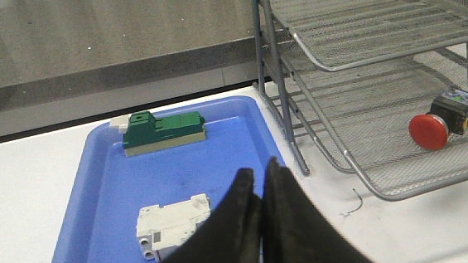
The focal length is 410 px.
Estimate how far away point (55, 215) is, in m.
0.51
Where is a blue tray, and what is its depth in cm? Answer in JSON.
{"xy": [98, 255], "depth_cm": 44.0}
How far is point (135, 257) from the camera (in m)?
0.43
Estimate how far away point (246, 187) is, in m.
0.10
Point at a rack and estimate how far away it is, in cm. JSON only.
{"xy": [363, 39], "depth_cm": 49.0}
